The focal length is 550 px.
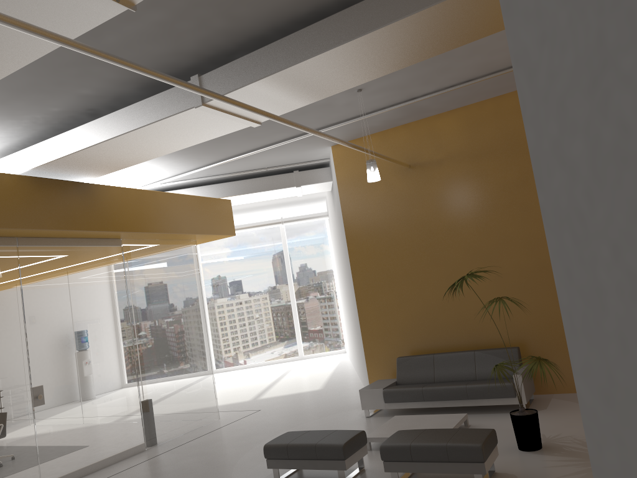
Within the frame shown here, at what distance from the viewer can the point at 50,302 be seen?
7.52m

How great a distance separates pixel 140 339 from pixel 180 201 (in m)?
2.36

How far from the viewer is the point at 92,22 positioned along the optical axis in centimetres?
397

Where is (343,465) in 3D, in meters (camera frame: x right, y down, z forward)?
(0.25, 2.28, 5.57)

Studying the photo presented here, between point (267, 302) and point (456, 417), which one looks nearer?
point (456, 417)

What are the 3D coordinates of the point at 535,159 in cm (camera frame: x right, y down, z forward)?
(61, -22, 154)

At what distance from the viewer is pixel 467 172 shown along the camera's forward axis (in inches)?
340

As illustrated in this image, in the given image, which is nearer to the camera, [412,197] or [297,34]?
[297,34]

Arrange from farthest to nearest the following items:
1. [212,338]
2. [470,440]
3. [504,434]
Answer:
[212,338] > [504,434] > [470,440]

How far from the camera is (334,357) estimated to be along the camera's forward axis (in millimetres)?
16675

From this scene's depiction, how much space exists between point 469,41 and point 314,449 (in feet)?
14.2

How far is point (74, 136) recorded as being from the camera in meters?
6.56

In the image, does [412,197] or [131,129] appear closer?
[131,129]

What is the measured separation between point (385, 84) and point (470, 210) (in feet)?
8.42

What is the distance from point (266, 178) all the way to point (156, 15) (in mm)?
6266

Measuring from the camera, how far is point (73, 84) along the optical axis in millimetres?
5819

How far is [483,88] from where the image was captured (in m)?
7.96

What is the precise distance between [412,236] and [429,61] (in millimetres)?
3201

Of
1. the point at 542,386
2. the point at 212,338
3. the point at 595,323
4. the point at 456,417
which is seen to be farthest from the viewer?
the point at 212,338

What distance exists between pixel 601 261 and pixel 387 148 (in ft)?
26.9

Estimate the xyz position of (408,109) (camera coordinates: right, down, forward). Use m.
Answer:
(1.37, -1.97, 8.40)

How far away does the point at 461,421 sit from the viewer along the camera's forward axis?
6.79 metres

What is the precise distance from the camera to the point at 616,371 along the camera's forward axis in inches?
50.5
